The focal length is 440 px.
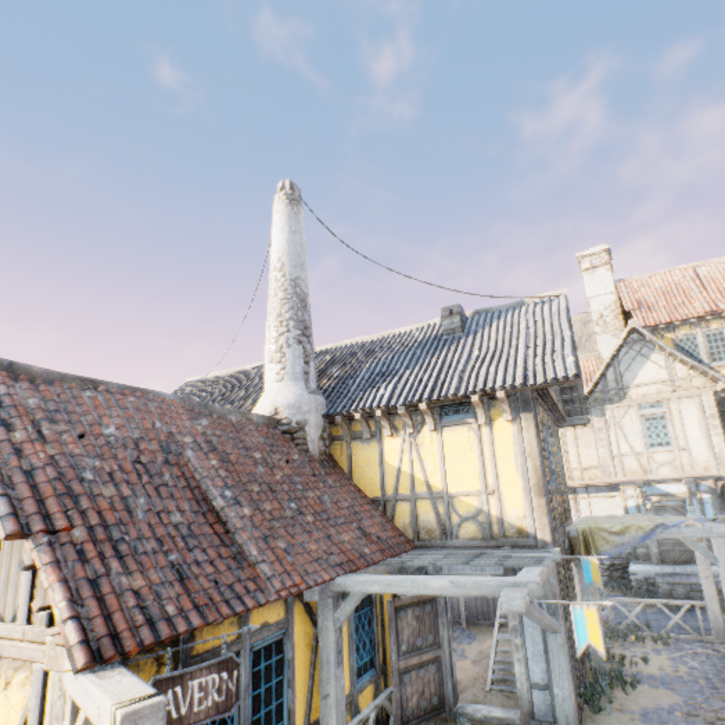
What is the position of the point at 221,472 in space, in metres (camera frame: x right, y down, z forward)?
(-2.03, 1.61, 6.46)

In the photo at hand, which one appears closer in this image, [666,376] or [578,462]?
[666,376]

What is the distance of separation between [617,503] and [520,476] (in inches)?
497

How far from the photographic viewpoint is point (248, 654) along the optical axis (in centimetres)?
506

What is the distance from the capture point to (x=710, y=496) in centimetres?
1477

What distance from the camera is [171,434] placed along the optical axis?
6.53 metres

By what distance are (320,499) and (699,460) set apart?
47.8ft

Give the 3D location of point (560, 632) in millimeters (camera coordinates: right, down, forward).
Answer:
(3327, 4545, 6995)

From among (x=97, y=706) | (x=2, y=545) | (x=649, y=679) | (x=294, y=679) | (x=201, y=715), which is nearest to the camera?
(x=97, y=706)

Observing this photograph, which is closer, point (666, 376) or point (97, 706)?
point (97, 706)

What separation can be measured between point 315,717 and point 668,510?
49.7ft

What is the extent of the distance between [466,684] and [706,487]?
11.9 metres

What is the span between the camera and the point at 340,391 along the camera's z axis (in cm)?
1073

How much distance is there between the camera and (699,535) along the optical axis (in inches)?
345

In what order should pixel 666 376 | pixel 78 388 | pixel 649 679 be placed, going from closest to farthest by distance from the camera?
1. pixel 78 388
2. pixel 649 679
3. pixel 666 376

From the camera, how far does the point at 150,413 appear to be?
6583 millimetres

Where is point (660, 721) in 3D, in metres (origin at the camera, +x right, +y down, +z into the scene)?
(5.09, 6.14, 6.93)

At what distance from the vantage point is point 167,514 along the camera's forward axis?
5.21 meters

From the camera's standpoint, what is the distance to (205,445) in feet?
22.2

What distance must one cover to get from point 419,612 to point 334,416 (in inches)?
168

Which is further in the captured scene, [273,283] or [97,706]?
[273,283]

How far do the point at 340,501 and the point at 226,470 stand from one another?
2651 millimetres

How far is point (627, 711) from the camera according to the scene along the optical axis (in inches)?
289
